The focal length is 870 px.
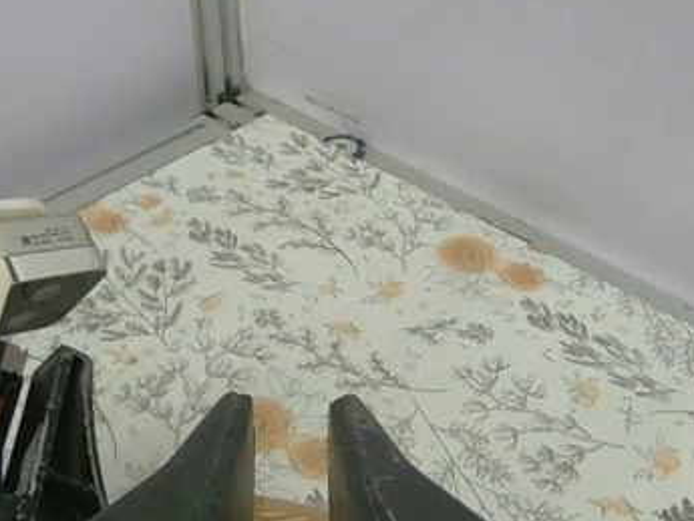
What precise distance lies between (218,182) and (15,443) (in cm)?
45.5

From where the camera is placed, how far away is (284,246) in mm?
604

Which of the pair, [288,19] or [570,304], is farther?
[288,19]

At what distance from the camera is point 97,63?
71.1 cm

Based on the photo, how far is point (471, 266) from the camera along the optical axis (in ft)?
1.944

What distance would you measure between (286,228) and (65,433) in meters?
0.400

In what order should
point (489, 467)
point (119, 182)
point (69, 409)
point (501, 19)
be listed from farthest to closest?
point (119, 182)
point (501, 19)
point (489, 467)
point (69, 409)

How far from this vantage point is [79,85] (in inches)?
27.83

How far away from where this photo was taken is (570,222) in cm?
62.4

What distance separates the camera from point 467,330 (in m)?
0.542

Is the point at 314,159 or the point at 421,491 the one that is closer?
the point at 421,491

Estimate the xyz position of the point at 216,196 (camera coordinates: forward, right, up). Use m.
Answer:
(0.650, -0.099, 0.047)

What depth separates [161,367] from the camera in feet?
1.673

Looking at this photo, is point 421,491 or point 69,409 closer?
point 421,491

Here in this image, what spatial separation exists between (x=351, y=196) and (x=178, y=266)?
0.474ft

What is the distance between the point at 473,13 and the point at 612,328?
228 mm

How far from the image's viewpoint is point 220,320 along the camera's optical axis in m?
0.543

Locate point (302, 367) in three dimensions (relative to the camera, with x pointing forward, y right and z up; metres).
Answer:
(0.513, -0.027, -0.064)

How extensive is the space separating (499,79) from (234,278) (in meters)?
0.227

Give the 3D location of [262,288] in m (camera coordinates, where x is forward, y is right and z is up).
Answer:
(0.570, -0.056, -0.019)

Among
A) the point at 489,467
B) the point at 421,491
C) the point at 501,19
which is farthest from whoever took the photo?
the point at 501,19

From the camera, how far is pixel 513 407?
493mm

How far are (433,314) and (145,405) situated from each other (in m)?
0.187
